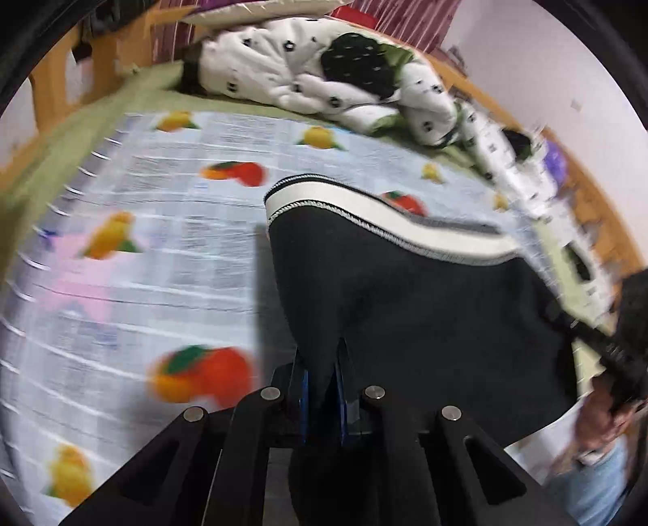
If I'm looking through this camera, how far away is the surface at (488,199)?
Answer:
Looks like 0.492 m.
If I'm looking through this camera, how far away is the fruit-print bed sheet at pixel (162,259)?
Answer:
Looks like 0.196 m.
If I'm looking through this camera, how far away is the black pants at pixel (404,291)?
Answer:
Looks like 0.166 m.
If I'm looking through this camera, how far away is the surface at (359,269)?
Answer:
Looks like 0.149 m.
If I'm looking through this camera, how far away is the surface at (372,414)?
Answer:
Looks like 0.072 m.
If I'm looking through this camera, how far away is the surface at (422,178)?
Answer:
Looks like 0.418 m.
